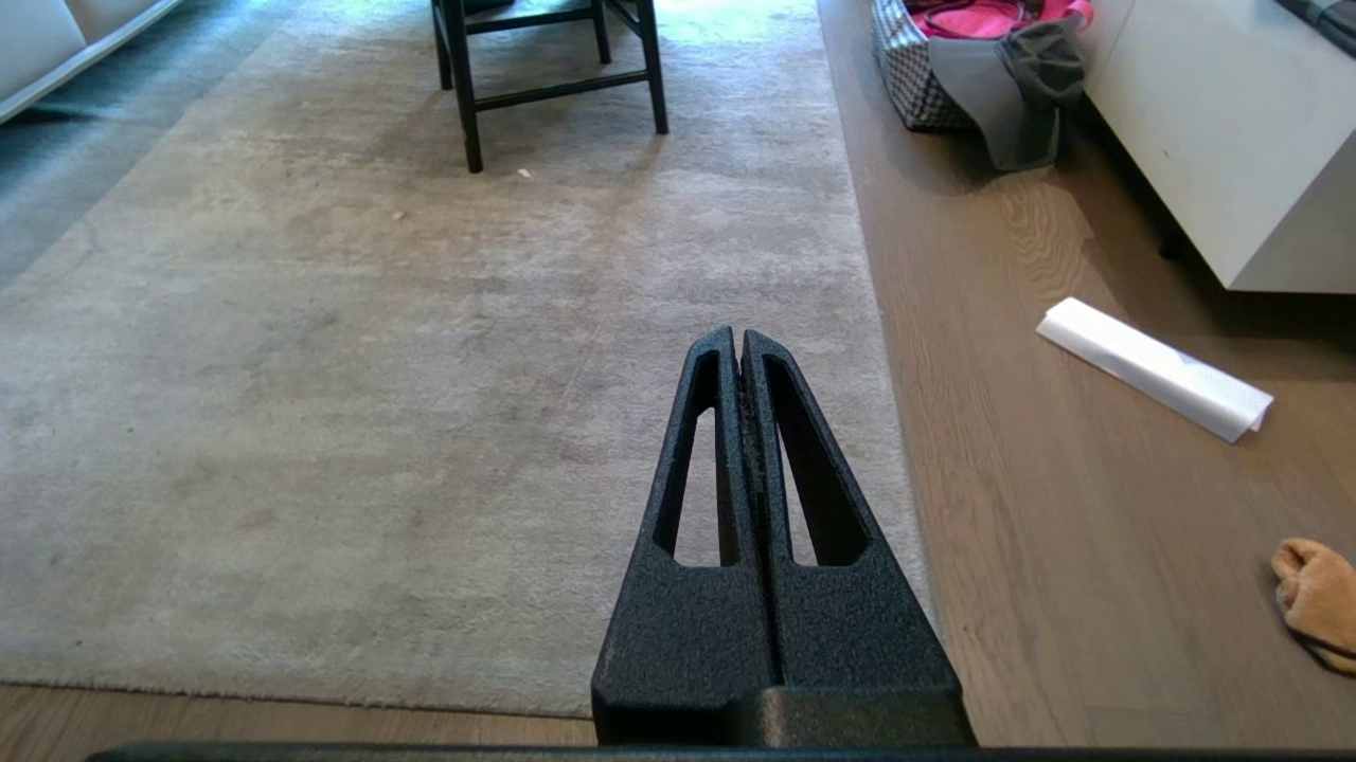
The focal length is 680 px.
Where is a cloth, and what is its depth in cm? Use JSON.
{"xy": [1318, 597], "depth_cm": 73.9}
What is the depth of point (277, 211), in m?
1.267
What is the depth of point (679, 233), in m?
1.228
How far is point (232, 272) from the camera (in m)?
1.150
